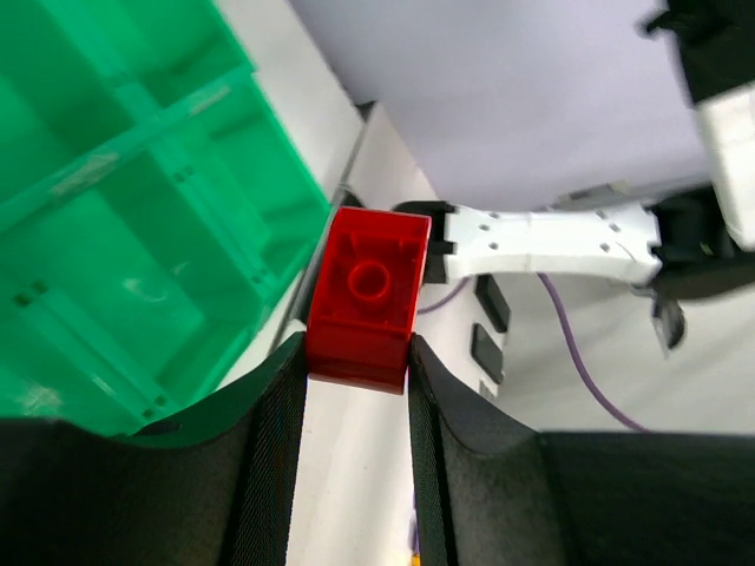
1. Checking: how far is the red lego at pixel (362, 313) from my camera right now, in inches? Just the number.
6
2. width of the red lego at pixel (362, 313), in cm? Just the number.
3
